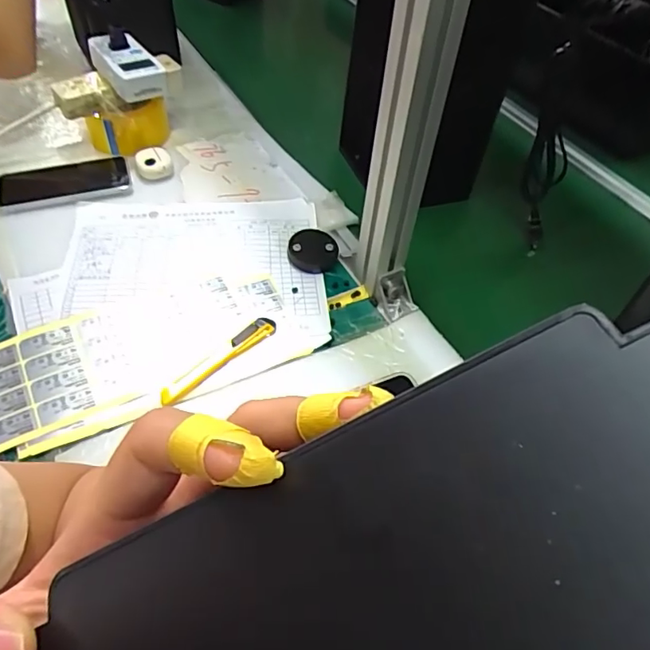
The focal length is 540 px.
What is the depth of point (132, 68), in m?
0.714
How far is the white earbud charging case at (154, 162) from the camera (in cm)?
74.8
